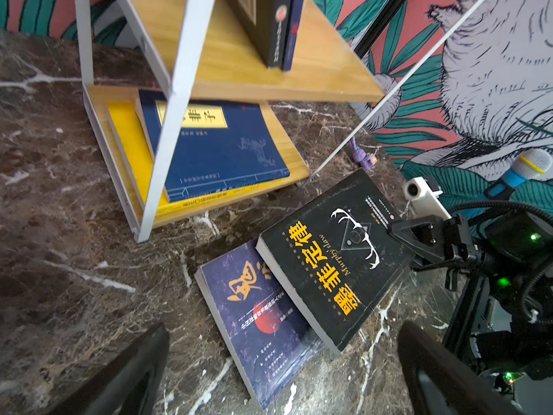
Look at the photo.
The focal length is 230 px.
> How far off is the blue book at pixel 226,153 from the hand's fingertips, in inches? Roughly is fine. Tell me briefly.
10 inches.
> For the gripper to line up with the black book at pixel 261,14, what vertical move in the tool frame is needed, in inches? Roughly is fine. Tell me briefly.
It's 5 inches up.
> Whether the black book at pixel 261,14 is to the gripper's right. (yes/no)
No.
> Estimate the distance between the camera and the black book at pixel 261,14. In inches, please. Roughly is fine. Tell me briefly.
Depth: 6 inches.
